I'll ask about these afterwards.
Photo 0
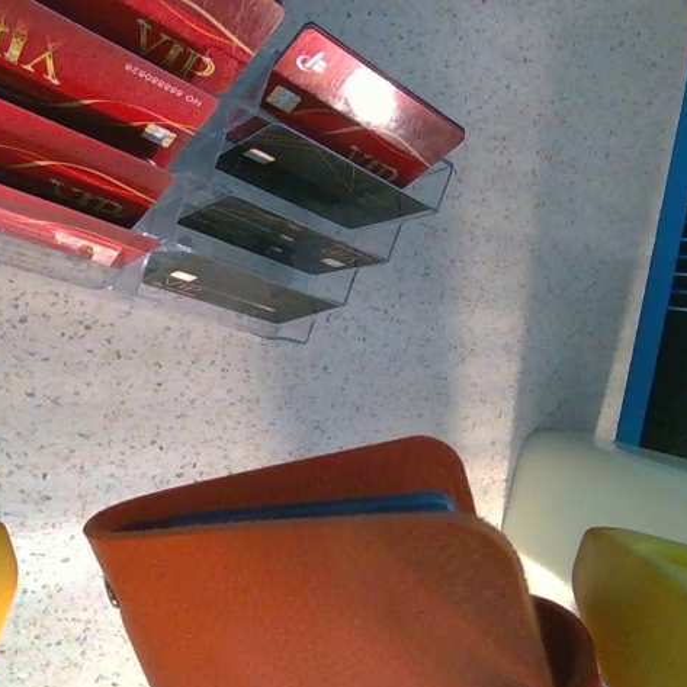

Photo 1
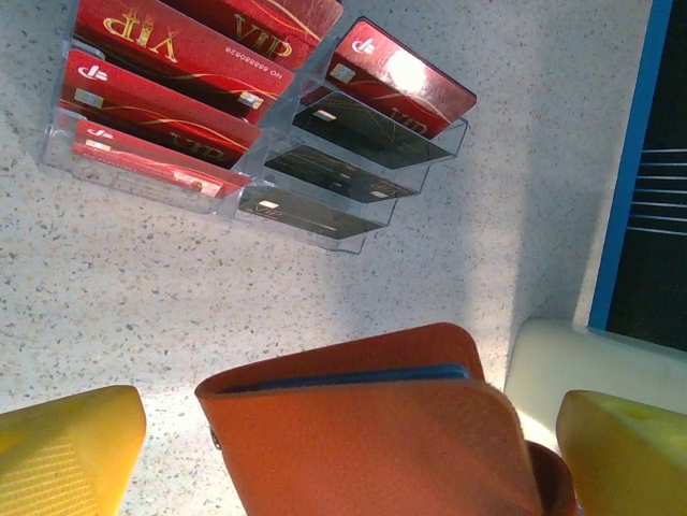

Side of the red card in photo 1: left.
